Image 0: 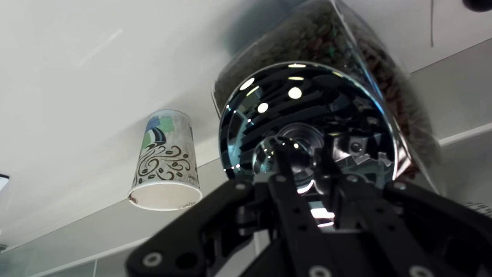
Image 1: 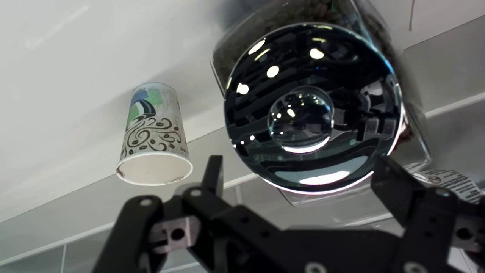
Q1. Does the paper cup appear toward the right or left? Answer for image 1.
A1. Left.

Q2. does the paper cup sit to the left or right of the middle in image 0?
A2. Left.

